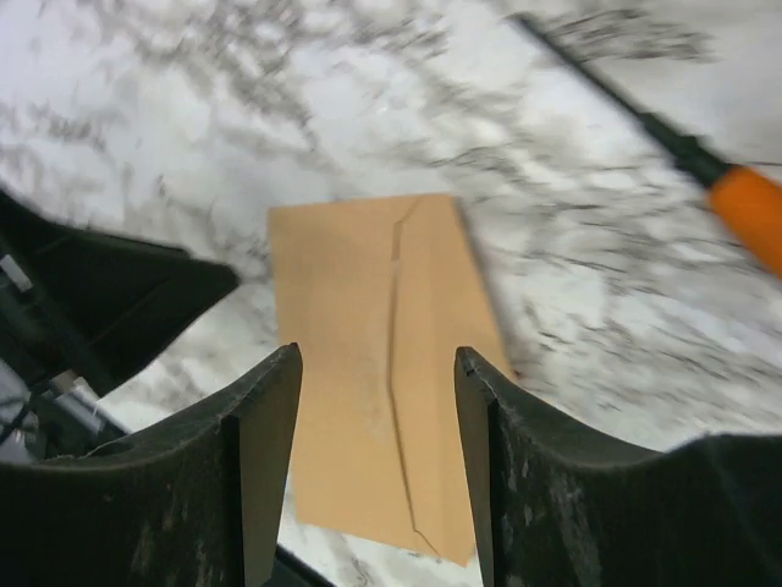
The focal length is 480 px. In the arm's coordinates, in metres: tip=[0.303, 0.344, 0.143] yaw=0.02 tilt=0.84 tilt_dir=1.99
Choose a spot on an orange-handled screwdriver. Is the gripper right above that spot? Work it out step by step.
Orange-handled screwdriver: at (745, 198)
Where the gripper would land: (479, 308)
Offset right in the image ≈ 0.114 m
Offset up in the image ≈ 0.051 m
Image right, in the arm's axes = (cos(yaw), sin(yaw)) = (cos(0.02), sin(0.02)) = (1.000, 0.020)
Image up, in the arm's axes = (-sin(yaw), cos(yaw)) = (-0.020, 1.000)
Move = offset right × image right + offset up × image up = 0.114 × (1.000, 0.020) + 0.051 × (-0.020, 1.000) = (0.113, 0.053) m
New position = tip + move = (0.303, 0.344) + (0.113, 0.053) = (0.416, 0.397) m
Length of the move = √(0.113² + 0.053²) = 0.125 m
Lined up (within 0.02 m)? 0.125 ≥ 0.02, so no
